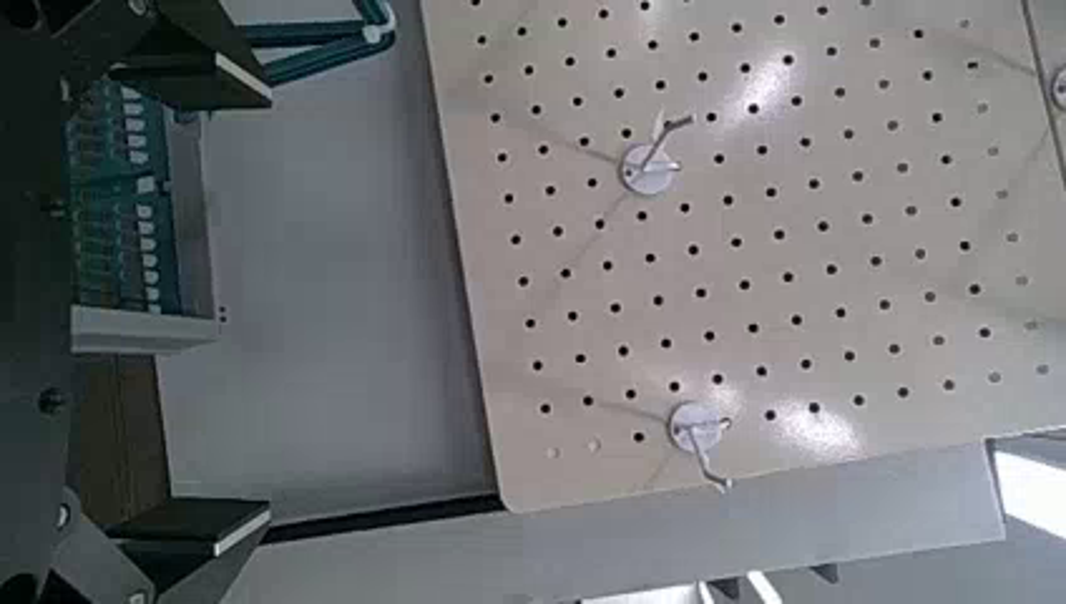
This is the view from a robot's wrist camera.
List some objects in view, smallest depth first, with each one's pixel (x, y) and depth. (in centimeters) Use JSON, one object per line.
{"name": "white metal hook", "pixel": [695, 429], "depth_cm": 35.3}
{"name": "beige pegboard", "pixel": [835, 230], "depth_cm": 35.6}
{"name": "white metal hook", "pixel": [647, 169], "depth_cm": 36.3}

